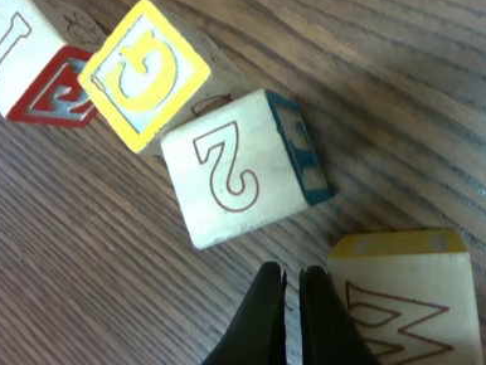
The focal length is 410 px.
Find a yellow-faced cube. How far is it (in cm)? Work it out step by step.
Location: (154, 79)
Edges: (113, 31), (191, 117)
Apparent size = √((191 − 113)² + (117 − 31)²) = 116 px
True size ≈ 3.1 cm
Distance = focal length × true size / apparent size = 410 × 3.1 / 116 = 11.0 cm
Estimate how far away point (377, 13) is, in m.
0.118
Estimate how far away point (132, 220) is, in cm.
13.6
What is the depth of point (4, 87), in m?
0.115
